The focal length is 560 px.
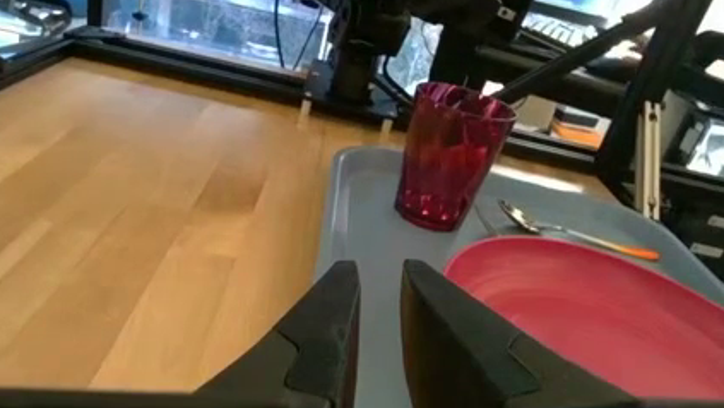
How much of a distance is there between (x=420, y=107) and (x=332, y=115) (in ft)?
0.781

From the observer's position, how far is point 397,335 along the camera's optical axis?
0.358 metres

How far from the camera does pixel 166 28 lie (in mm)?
2987

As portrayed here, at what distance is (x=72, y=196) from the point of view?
1.293 feet

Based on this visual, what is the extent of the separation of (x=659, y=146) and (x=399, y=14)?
14.42 inches

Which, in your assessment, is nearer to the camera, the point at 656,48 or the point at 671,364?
the point at 671,364

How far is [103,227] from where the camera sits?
14.61 inches

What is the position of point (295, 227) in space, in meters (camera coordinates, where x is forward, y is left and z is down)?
(0.439, 0.054, 0.018)

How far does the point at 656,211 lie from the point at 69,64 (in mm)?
724

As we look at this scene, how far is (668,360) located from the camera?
1.343 feet

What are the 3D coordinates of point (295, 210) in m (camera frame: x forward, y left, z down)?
(0.465, 0.057, 0.005)

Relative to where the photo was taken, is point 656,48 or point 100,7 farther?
point 100,7

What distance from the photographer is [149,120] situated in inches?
21.67

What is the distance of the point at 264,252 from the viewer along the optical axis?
15.61 inches

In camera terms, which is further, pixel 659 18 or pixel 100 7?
pixel 100 7

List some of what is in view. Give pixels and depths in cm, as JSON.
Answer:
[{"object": "plate", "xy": [629, 311], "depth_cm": 44.6}, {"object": "cup", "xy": [452, 155], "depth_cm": 46.6}]

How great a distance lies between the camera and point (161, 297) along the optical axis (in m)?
0.327

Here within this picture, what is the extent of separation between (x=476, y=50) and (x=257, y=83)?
0.515 metres
